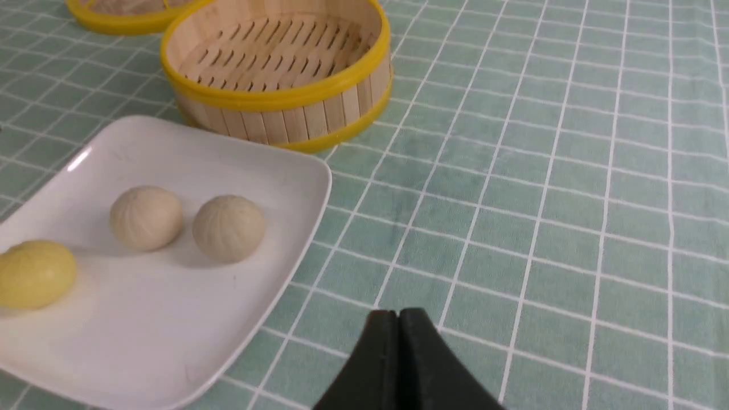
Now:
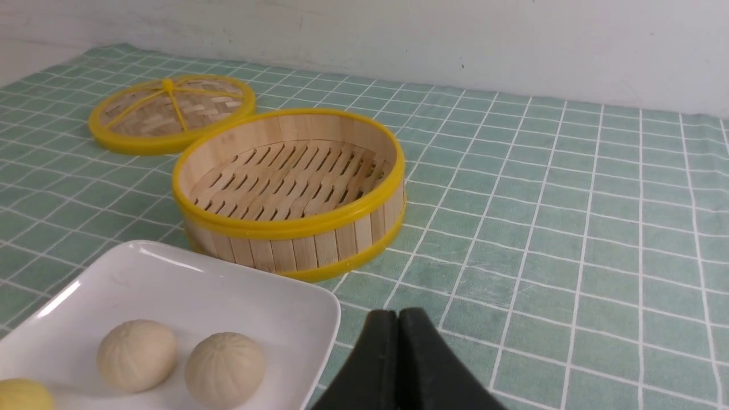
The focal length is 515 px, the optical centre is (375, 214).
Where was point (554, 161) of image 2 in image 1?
[540, 32]
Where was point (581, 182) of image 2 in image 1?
[565, 53]
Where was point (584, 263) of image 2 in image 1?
[561, 130]
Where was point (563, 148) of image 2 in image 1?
[550, 19]
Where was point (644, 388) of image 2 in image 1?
[606, 236]
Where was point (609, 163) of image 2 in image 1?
[594, 33]
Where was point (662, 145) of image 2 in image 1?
[649, 14]
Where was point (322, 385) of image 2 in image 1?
[317, 242]
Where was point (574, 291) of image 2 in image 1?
[549, 156]
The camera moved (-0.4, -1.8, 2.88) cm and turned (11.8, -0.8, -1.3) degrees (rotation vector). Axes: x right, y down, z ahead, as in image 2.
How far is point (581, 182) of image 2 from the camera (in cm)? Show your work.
Same point in image 1: (565, 53)
Lens distortion: small
With the camera's turn undone = (565, 53) rotated by (-11.8, 0.8, 1.3) degrees = (568, 168)
Parallax in y = 168 − 182 = -14 px
Pixels from centre = 168 − 214 = -46 px
Depth = (focal length × move down − pixels from centre × move ahead) / parallax = (515 × (-1.8) − (-46) × 2.88) / (-14) = (-927 − (-132.48)) / (-14) = -794.52 / (-14) = 56.8 cm
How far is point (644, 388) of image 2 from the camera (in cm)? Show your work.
Same point in image 1: (606, 236)
Lens distortion: small
With the camera's turn undone = (606, 236) rotated by (-11.8, 0.8, 1.3) degrees = (620, 351)
Parallax in y = 351 − 388 = -37 px
Pixels from centre = 351 − 214 = 137 px
Depth = (focal length × move down − pixels from centre × move ahead) / parallax = (515 × (-1.8) − 137 × 2.88) / (-37) = (-927 − 394.56) / (-37) = -1321.56 / (-37) = 35.7 cm
